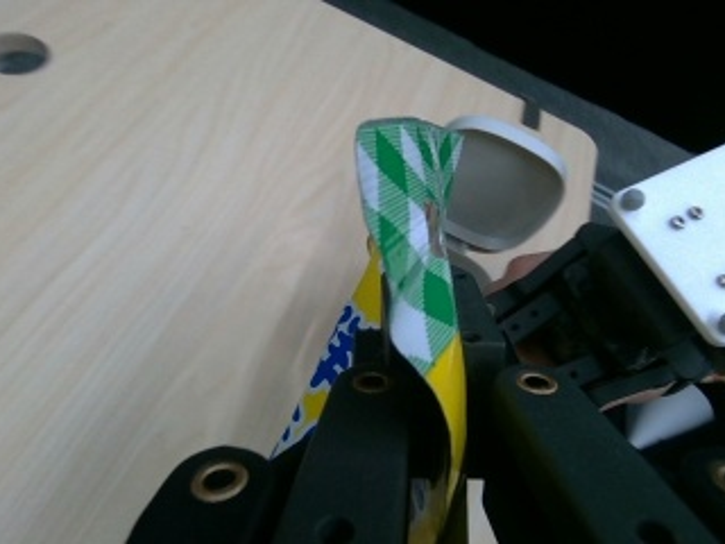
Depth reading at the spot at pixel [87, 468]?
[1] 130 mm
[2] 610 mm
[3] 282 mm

3

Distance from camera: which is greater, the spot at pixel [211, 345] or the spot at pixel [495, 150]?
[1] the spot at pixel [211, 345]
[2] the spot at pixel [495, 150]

1

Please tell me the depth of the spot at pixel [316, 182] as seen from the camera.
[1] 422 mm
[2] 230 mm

1

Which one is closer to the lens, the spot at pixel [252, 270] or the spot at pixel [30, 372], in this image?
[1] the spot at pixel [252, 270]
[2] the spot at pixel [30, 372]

2

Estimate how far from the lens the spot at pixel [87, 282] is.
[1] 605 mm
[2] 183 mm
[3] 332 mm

3

